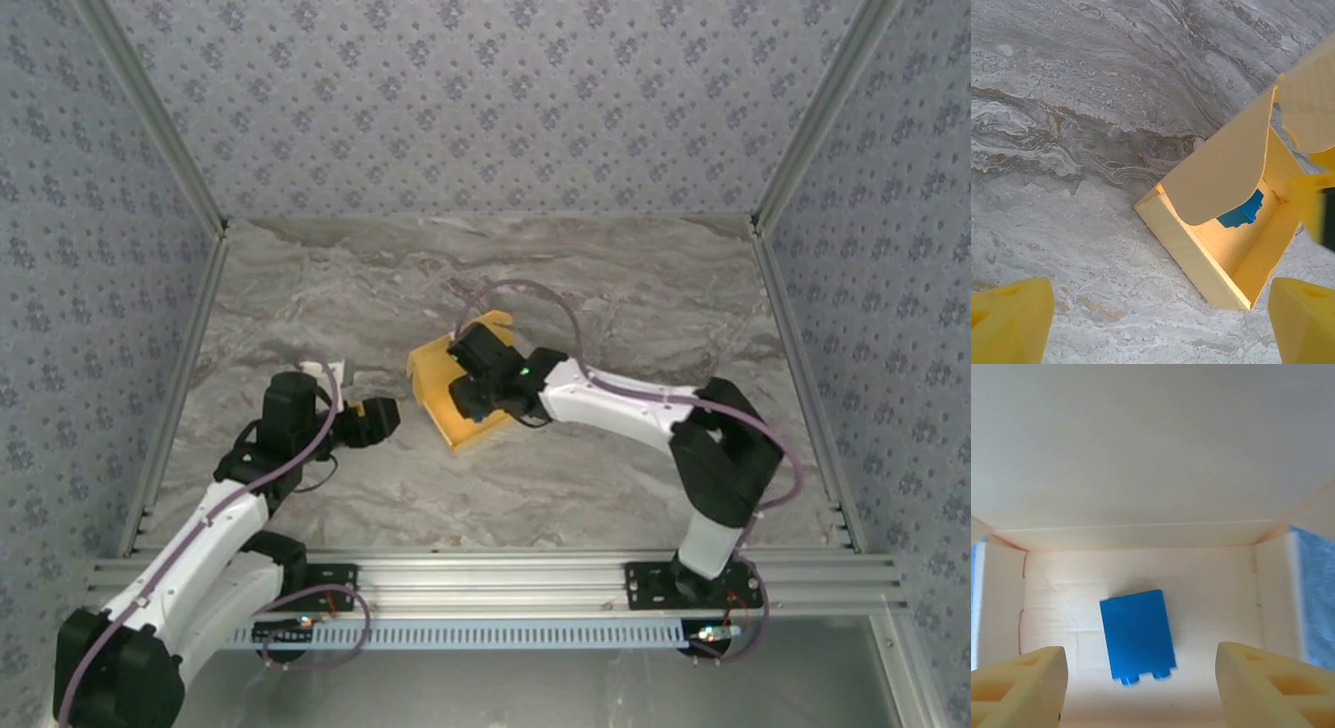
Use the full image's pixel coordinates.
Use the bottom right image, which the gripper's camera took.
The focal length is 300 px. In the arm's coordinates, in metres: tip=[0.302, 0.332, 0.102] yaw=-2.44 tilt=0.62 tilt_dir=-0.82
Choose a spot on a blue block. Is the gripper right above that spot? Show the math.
Blue block: at (1137, 635)
Going straight down, the gripper lands at: (1144, 638)
Gap right in the picture ≈ -0.004 m
Gap up in the picture ≈ 0.002 m
Picture right, in the arm's axes = (cos(yaw), sin(yaw)) = (cos(-2.44), sin(-2.44)) = (-0.764, -0.645)
Picture up, in the arm's axes = (-sin(yaw), cos(yaw)) = (0.645, -0.764)
Move = gap right × picture right + gap up × picture up = -0.004 × (-0.764, -0.645) + 0.002 × (0.645, -0.764) = (0.004, 0.001) m
Goal = tip + move = (0.302, 0.332) + (0.004, 0.001) = (0.306, 0.333) m
Length of the move = √(0.004² + 0.001²) = 0.004 m
Lined up (within 0.02 m)? 0.004 < 0.02, so yes
